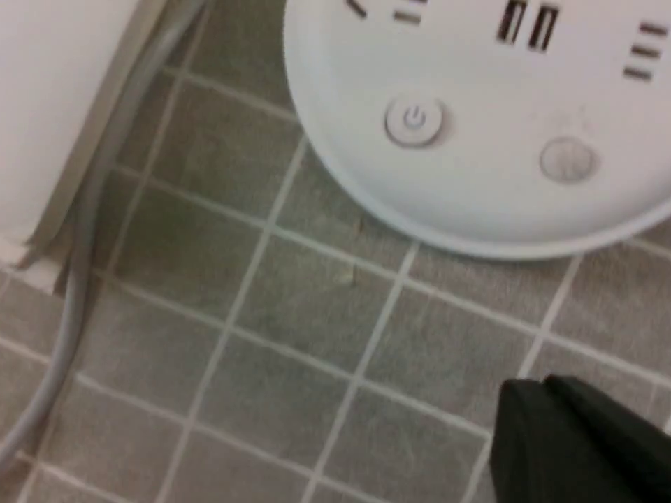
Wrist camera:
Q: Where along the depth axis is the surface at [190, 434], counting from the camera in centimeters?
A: 22.5 cm, roughly.
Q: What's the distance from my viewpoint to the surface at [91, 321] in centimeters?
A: Looks like 22.5 cm.
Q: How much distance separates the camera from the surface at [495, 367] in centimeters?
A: 21.8 cm, roughly.
